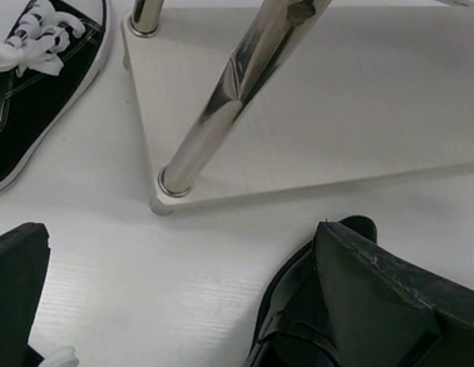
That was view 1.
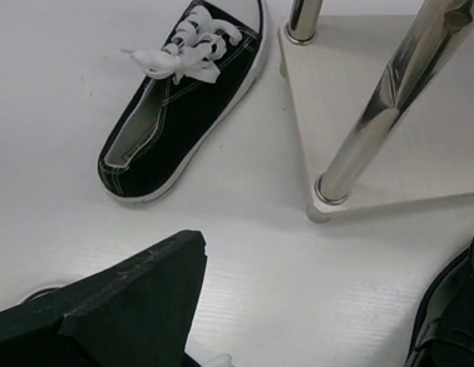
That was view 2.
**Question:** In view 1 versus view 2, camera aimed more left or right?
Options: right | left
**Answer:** right

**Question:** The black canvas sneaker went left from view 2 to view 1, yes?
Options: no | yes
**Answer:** yes

